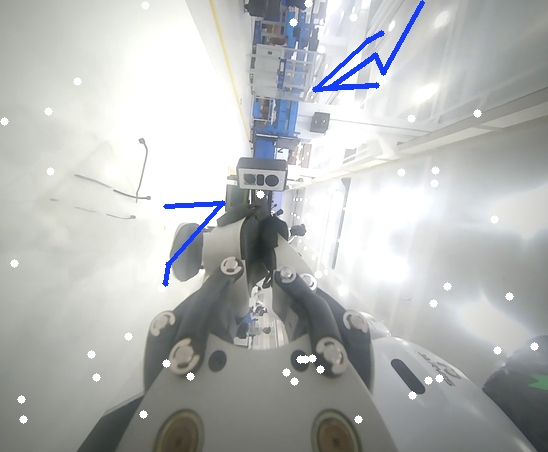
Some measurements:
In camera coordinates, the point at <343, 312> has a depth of 0.09 metres.
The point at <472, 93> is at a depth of 2.96 metres.
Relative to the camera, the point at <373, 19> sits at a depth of 4.71 metres.
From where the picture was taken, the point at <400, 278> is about 3.81 metres away.
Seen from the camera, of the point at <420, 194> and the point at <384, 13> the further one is the point at <384, 13>.
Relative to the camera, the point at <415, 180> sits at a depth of 3.91 metres.
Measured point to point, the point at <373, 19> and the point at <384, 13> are 0.32 metres apart.
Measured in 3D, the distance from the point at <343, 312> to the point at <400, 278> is 4.71 metres.
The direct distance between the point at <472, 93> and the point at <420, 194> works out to 1.64 metres.
